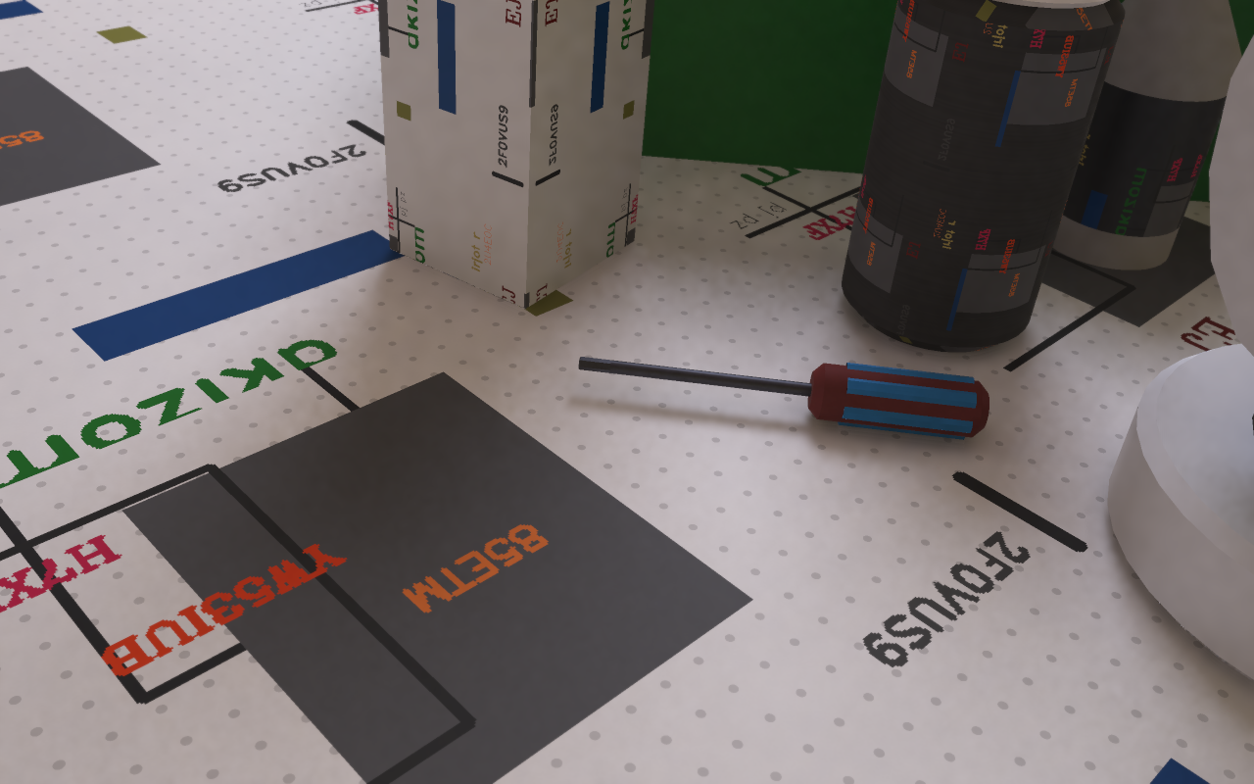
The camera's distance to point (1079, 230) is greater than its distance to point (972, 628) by 168 millimetres.
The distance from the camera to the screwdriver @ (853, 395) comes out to 367 millimetres.
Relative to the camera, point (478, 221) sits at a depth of 415 millimetres.
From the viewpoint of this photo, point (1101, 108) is 454 millimetres away.
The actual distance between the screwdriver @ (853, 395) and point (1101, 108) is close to 177 millimetres.
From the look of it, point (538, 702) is 280 millimetres from the camera.
